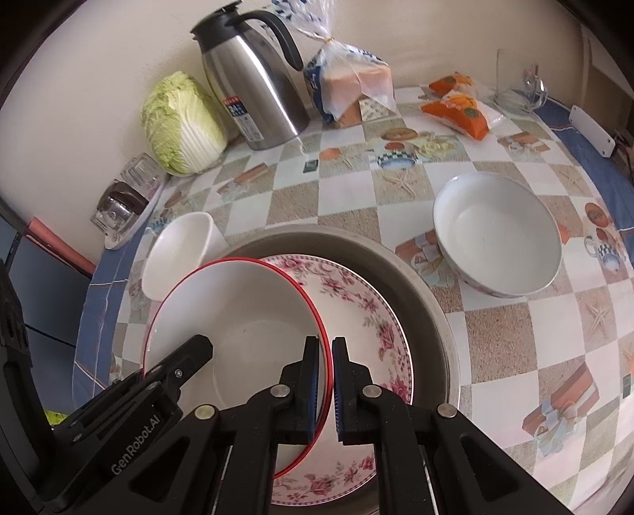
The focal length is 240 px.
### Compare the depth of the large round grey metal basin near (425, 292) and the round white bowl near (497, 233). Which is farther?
round white bowl

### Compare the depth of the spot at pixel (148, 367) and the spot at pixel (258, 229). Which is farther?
spot at pixel (258, 229)

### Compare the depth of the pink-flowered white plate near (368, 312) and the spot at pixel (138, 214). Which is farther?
spot at pixel (138, 214)

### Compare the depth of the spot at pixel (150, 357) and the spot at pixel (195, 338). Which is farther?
spot at pixel (195, 338)

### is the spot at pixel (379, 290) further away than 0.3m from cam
no

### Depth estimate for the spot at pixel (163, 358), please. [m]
0.123

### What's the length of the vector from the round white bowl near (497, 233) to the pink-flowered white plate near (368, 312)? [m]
0.141

